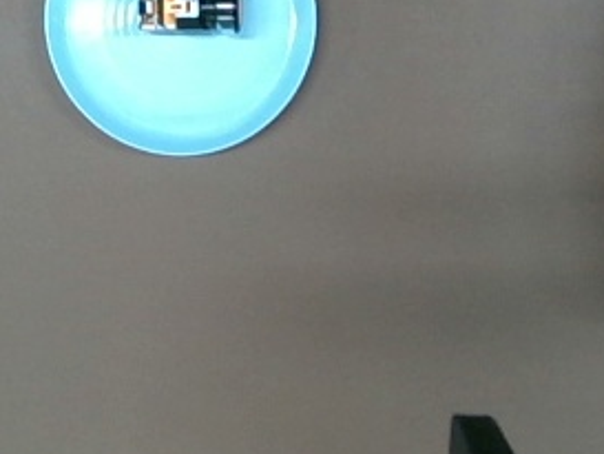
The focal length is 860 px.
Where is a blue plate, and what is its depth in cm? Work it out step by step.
Pixel: (178, 96)
Opposite edges: (45, 19), (315, 19)
Apparent size = 315 - 45 = 270 px
True size ~ 18.5 cm
Distance from the camera = focal length * true size / apparent size = 860 * 18.5 / 270 = 58.9 cm
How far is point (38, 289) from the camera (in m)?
0.612
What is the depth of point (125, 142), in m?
0.590
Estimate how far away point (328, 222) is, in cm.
61.6
